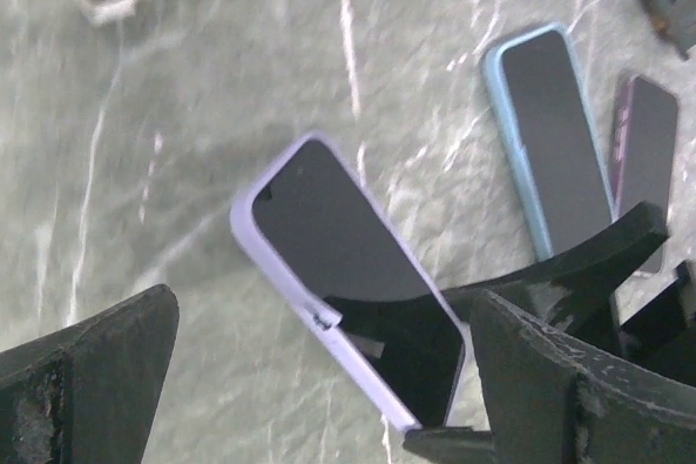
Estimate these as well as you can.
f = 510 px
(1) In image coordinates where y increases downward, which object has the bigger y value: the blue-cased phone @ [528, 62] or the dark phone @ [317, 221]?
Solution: the dark phone
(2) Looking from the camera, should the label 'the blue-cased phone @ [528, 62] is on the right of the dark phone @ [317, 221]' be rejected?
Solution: no
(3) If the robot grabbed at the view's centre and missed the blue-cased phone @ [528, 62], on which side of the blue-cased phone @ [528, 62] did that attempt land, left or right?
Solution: left
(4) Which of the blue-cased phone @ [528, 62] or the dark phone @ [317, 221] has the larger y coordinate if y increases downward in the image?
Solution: the dark phone
